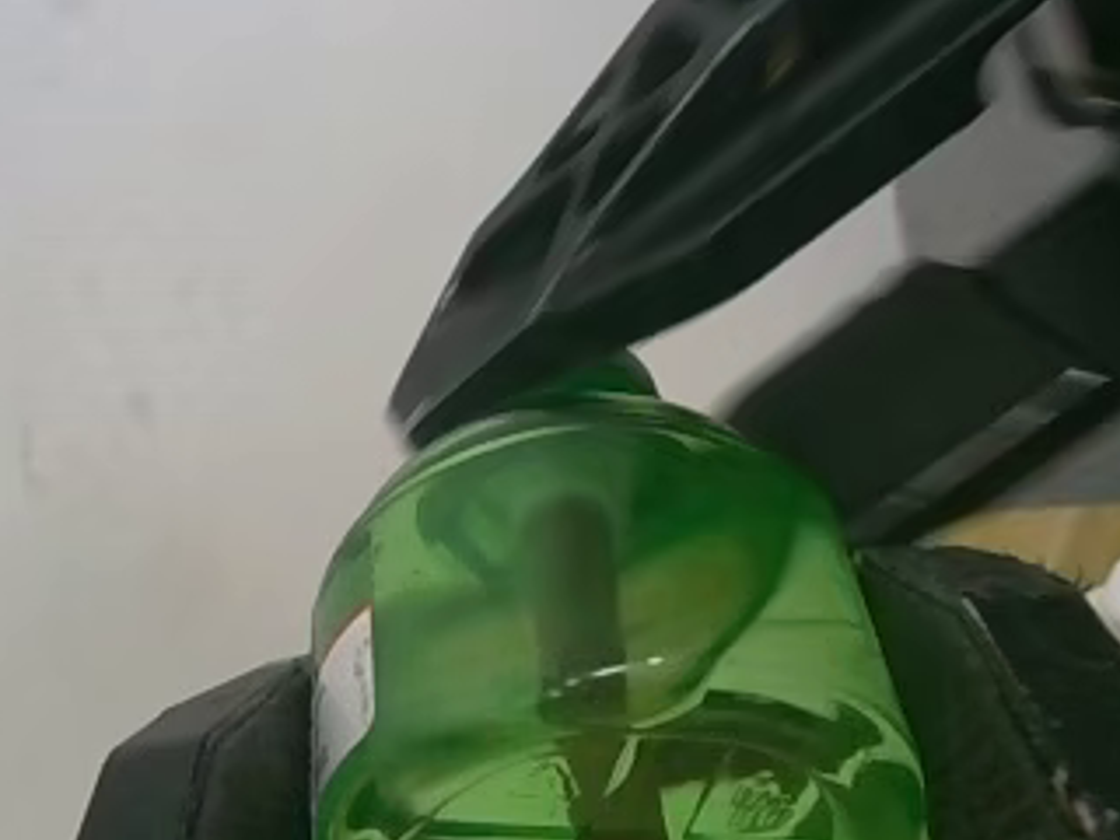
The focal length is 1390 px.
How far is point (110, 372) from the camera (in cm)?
33.5
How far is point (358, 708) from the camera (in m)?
0.094
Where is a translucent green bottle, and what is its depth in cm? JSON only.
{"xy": [614, 757], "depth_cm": 9.0}
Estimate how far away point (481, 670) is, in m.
0.091
